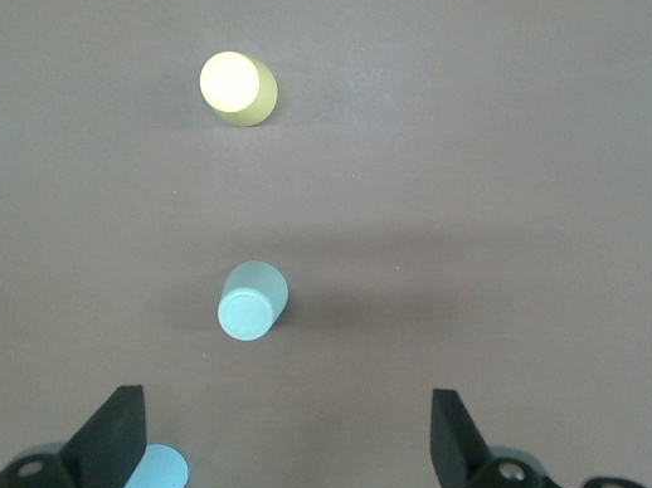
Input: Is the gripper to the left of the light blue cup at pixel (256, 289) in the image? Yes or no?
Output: No.
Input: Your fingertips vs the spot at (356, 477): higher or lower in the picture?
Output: Higher.
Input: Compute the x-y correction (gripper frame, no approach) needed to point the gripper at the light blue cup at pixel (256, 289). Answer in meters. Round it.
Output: Left 0.06 meters, down 0.05 meters.
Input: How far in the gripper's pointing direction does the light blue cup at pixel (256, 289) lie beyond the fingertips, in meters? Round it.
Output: 0.33 meters.
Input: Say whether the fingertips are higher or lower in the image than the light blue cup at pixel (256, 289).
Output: Lower.
